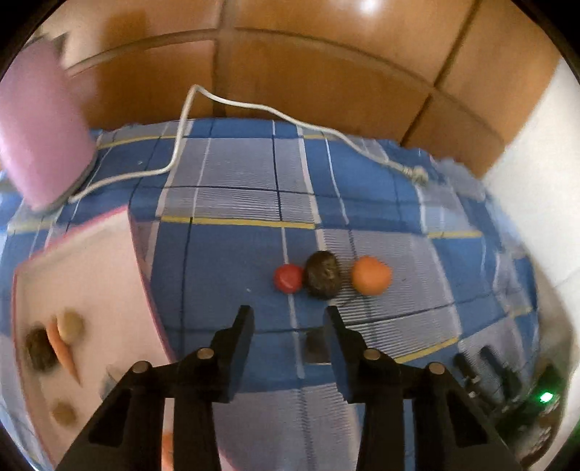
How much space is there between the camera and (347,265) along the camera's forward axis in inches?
8.99

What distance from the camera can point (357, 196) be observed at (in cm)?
28.3

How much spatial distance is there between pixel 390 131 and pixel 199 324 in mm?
476

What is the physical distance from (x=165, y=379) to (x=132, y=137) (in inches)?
14.10

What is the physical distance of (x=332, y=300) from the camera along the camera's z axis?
0.677 feet

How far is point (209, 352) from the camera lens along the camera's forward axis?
7.6 cm

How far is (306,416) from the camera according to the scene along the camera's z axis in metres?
0.146

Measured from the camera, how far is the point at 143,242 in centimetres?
18.6

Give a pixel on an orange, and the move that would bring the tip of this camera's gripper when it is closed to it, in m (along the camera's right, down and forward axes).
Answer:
(371,275), offset (0.076, -0.014, 0.061)

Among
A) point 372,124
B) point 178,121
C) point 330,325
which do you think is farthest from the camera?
point 372,124

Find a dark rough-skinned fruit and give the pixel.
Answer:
[322,275]

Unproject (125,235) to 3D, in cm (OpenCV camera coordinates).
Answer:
(-16.2, -1.7, 17.8)

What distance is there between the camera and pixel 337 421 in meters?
0.146

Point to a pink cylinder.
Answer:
(39,126)

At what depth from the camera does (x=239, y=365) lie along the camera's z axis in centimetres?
8.0

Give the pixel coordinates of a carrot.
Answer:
[63,347]

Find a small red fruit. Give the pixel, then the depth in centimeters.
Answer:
[288,277], 18.6 centimeters

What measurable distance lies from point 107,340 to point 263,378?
0.139 metres

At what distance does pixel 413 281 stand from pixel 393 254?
42 mm

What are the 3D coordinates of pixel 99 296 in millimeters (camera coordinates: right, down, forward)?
(-173, 41, 147)

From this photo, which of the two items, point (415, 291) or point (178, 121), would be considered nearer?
point (415, 291)

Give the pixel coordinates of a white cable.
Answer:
[253,107]

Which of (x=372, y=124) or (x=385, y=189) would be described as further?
(x=372, y=124)
